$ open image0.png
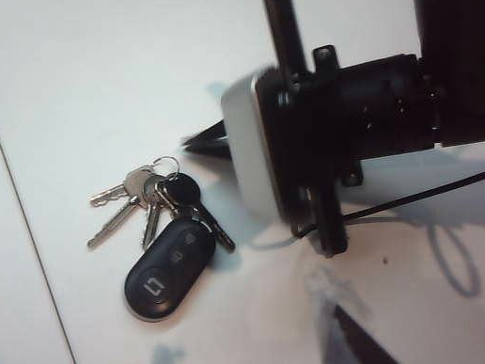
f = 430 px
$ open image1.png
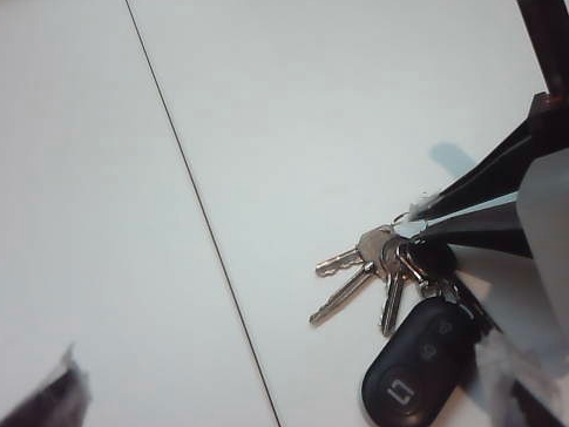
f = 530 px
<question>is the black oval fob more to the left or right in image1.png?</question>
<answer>Right.</answer>
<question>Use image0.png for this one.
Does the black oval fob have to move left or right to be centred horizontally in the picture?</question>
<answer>Right.</answer>
